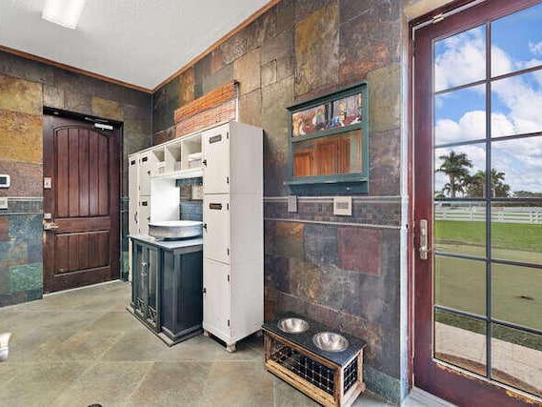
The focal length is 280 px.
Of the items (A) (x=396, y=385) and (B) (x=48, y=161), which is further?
(B) (x=48, y=161)

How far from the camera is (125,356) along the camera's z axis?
2277 millimetres

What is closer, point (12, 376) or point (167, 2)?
point (12, 376)

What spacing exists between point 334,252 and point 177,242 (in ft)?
5.00

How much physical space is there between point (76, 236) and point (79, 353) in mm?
2165

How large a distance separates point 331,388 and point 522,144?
1.84m

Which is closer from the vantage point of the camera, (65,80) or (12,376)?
(12,376)

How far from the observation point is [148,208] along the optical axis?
3680 mm

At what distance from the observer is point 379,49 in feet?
6.01

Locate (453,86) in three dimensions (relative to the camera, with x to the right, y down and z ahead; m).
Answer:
(1.14, -0.73, 1.71)

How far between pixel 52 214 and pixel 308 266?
3.59m

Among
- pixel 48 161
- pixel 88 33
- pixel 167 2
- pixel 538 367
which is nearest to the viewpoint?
pixel 538 367

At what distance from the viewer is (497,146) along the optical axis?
5.12 feet

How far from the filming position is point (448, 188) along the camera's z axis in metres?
1.74

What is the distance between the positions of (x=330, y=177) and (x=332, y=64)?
0.87m

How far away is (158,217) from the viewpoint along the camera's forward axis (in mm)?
3561

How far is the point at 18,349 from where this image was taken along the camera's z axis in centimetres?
239

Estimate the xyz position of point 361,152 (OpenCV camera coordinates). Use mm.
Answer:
(629, -350, 1911)

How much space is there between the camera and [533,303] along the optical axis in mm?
1453

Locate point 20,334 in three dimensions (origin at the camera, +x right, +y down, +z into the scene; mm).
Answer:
(-2366, 1234, 2663)

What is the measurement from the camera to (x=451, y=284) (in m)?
1.72

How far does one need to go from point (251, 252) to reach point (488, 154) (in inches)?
72.5

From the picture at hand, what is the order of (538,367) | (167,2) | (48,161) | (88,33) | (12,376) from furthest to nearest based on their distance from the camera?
1. (48,161)
2. (88,33)
3. (167,2)
4. (12,376)
5. (538,367)
